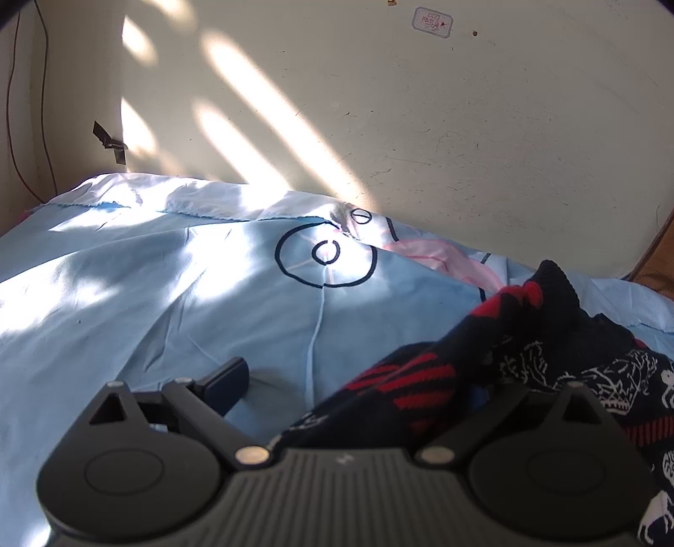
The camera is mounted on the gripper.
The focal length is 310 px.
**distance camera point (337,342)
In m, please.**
Approximately 0.181 metres

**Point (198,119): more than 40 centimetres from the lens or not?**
No

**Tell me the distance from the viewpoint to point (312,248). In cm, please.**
Approximately 24.8 centimetres

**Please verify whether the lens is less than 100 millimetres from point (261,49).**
No

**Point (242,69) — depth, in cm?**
Approximately 24.0 centimetres

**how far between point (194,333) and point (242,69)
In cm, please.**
Approximately 25.2 centimetres

